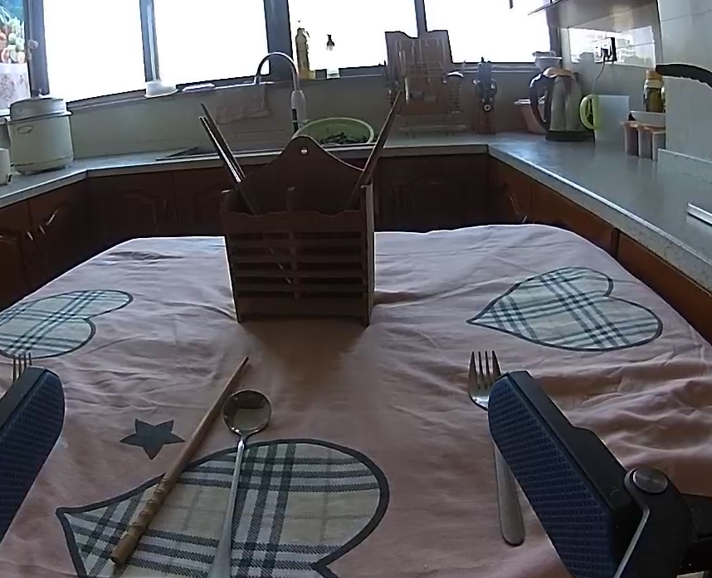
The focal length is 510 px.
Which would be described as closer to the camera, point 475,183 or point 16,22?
point 475,183

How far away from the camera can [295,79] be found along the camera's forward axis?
1.938 meters

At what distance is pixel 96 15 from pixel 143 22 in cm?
30.2

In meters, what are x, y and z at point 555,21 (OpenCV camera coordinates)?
(0.998, -1.208, 2.053)

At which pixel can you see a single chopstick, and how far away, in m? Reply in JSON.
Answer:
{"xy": [184, 459], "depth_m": 0.316}

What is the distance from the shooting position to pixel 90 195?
5.528 feet

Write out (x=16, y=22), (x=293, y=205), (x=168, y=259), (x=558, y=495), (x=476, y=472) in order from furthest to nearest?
(x=16, y=22) > (x=168, y=259) > (x=293, y=205) > (x=476, y=472) > (x=558, y=495)

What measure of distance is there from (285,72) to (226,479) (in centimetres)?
207.5

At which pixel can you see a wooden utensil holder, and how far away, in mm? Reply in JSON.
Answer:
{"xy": [300, 256], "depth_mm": 508}

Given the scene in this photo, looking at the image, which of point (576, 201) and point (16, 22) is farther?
point (16, 22)

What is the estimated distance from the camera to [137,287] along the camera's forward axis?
2.080ft

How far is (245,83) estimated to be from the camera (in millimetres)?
2071

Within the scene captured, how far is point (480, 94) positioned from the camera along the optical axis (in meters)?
1.853

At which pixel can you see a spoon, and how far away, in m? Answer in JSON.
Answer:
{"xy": [222, 561], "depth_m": 0.242}

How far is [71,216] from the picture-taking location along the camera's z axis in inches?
62.23

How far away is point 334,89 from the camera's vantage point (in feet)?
6.702

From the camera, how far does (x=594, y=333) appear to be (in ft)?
1.474

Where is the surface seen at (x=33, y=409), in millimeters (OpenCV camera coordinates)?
(-62, 26, 84)

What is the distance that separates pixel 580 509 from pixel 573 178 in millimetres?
982

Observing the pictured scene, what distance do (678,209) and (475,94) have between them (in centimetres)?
136.5
